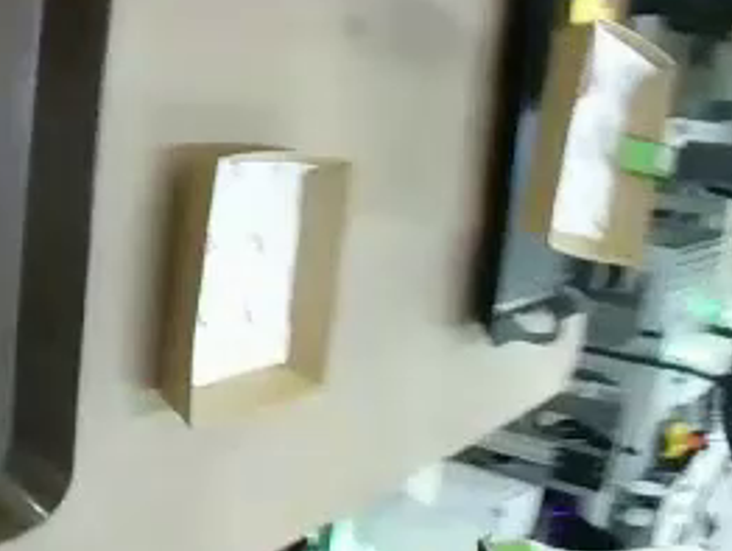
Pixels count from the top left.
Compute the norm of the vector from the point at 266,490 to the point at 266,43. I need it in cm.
I'd say 29.1cm.
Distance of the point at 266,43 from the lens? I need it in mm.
The depth is 580mm.
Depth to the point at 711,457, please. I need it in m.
Its depth is about 2.797m.
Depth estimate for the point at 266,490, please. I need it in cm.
Its depth is about 66.2cm.
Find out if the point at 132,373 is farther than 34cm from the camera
Yes
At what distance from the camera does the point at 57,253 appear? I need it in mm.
The depth is 431mm.
